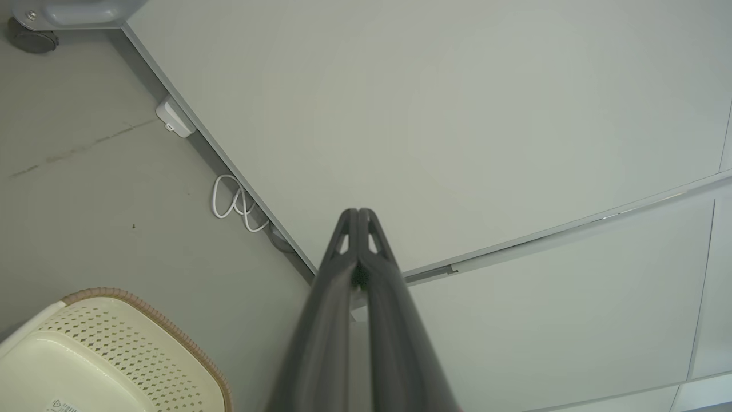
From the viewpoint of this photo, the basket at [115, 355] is 392 millimeters away.
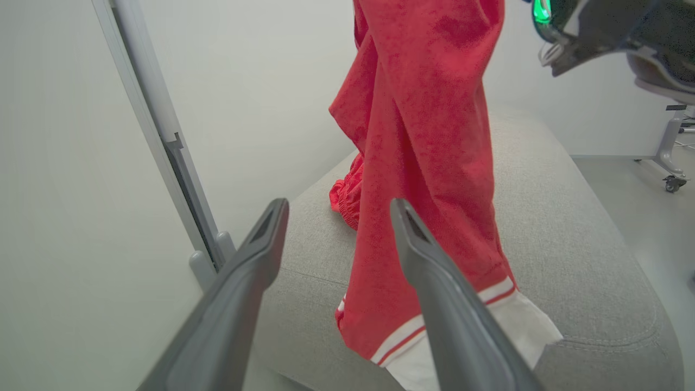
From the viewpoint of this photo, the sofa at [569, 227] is 329 millimeters away.
